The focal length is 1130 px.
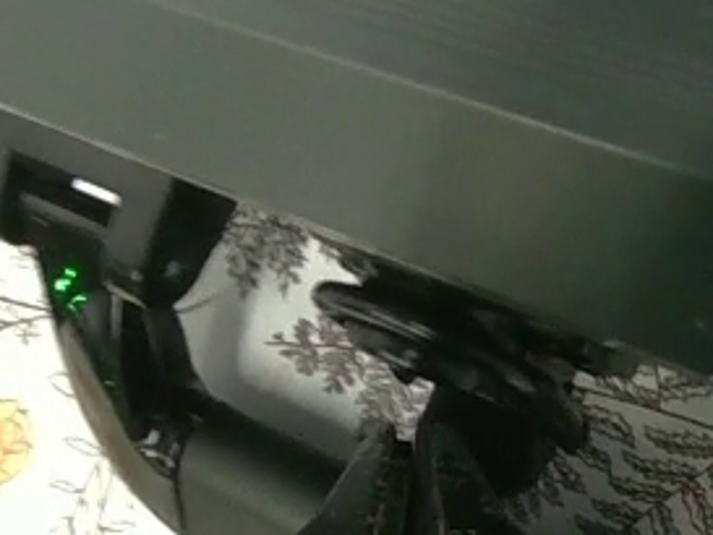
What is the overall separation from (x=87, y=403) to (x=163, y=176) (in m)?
0.053

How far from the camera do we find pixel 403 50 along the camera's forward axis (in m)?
0.078

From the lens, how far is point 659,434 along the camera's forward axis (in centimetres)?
16.3

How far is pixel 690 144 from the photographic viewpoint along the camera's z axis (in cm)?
6.9

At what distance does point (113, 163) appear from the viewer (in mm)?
147

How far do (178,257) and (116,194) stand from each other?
11mm

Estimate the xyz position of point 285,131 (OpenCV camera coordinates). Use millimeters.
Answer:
(-5, -10, 85)

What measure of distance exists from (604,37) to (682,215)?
0.012 m

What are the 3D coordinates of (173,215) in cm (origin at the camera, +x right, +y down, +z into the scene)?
(-2.3, -0.7, 14.6)

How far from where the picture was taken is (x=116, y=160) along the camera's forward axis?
14.7cm

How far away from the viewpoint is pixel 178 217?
5.81 inches

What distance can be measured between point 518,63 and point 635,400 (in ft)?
0.333

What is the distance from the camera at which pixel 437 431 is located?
13.7 cm

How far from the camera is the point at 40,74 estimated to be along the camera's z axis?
0.097 m

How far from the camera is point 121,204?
0.487 ft

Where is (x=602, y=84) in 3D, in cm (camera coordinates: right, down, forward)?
(1.6, -1.2, 7.2)
